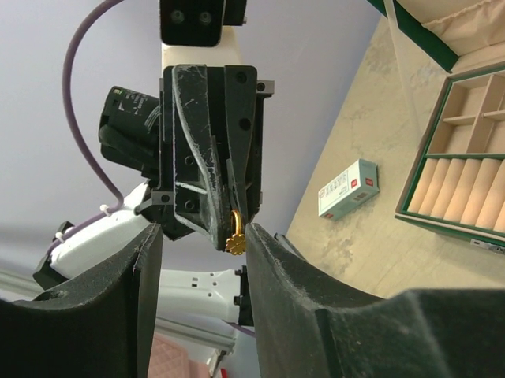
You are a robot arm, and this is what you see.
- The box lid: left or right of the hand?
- right
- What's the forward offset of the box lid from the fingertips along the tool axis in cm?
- ~24.3 centimetres
